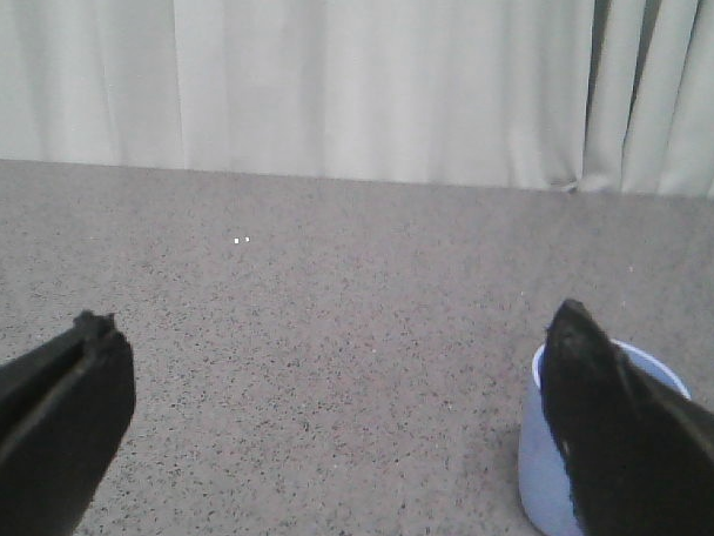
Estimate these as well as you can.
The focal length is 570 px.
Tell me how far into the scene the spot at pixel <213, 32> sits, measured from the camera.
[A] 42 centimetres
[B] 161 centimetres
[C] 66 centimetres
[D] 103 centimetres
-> C
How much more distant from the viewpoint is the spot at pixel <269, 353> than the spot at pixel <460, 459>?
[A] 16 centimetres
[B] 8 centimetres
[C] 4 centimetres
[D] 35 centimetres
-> B
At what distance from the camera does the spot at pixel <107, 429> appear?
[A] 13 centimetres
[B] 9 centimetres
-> B
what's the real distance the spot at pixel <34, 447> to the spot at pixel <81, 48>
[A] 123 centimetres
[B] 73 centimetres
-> B
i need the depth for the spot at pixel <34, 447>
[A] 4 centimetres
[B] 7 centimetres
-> B
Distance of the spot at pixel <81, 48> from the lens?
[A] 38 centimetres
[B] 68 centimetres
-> B
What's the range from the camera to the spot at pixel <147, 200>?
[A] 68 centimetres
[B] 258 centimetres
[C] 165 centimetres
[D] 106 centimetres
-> A
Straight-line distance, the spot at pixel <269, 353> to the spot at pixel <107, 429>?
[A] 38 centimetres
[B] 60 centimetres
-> A
